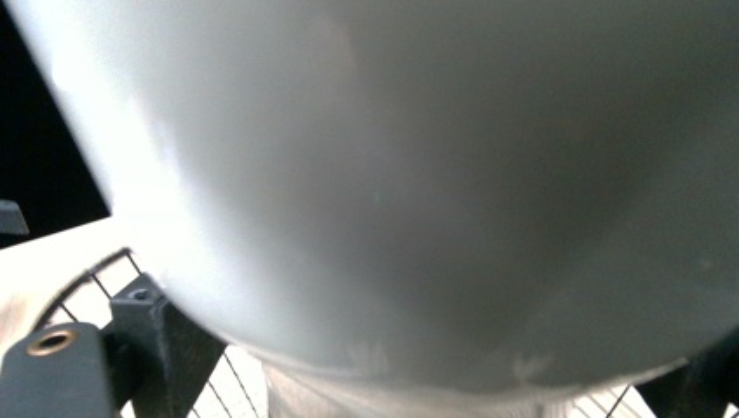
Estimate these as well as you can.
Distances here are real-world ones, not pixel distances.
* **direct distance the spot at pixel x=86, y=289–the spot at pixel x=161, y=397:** 35.3 centimetres
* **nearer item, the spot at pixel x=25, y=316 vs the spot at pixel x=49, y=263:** the spot at pixel x=25, y=316
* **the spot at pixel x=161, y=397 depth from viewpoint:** 6.6 centimetres
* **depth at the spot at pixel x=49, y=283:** 34.7 centimetres
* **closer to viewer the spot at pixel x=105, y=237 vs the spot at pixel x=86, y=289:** the spot at pixel x=86, y=289
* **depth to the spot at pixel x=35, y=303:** 32.7 centimetres
